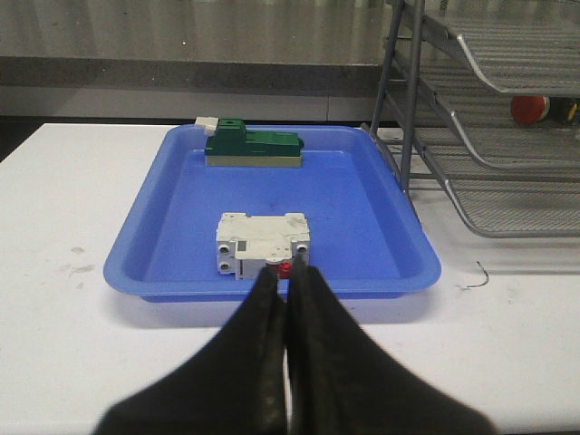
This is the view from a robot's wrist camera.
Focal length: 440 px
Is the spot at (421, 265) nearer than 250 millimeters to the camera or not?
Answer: No
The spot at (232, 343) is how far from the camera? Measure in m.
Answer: 0.081 meters
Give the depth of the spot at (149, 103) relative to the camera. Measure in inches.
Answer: 26.0 inches
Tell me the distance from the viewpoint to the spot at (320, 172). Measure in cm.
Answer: 54.4 centimeters
